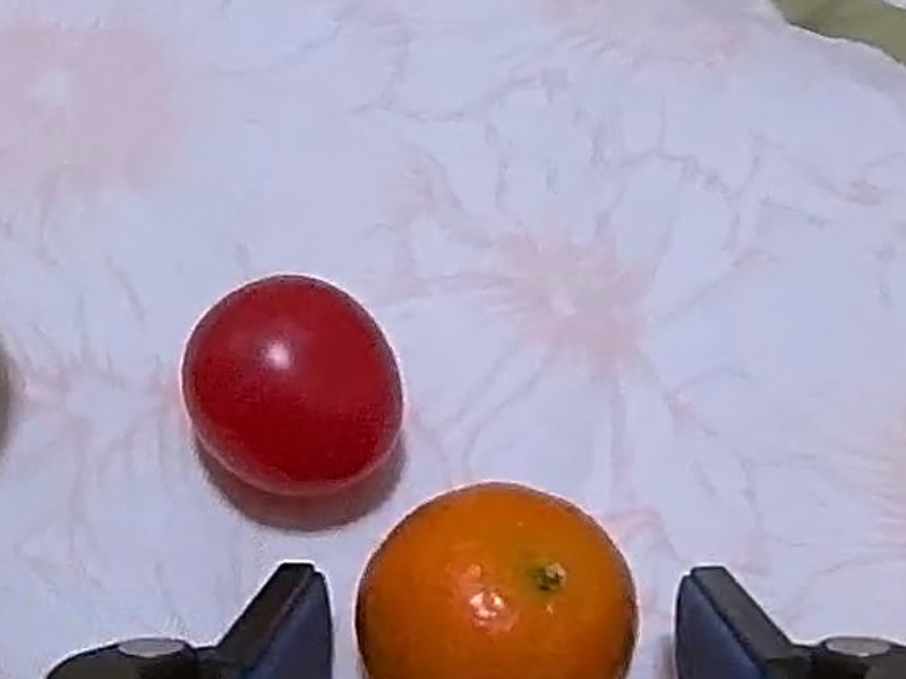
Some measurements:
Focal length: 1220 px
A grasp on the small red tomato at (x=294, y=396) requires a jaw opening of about 3.1 cm.
